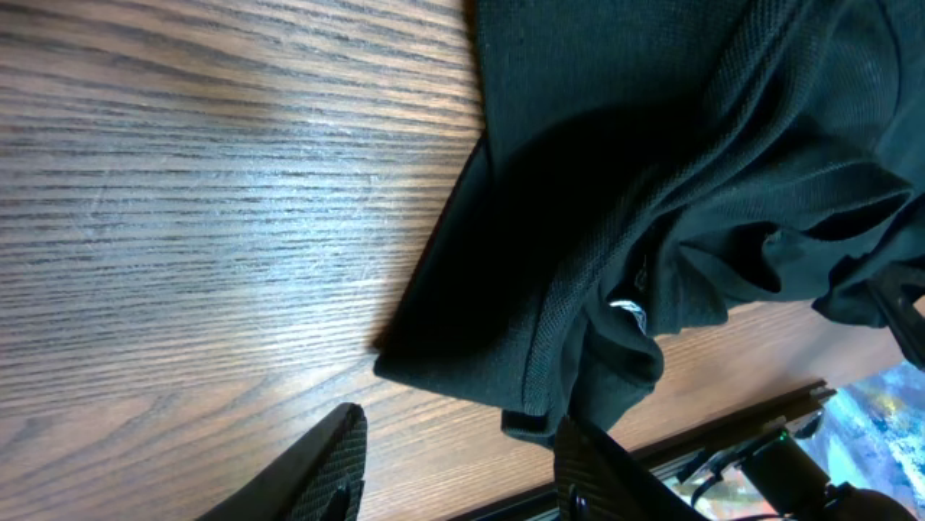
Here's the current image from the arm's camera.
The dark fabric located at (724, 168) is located 9.5 centimetres from the end effector's fingertips.
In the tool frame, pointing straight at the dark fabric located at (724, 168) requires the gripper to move up.
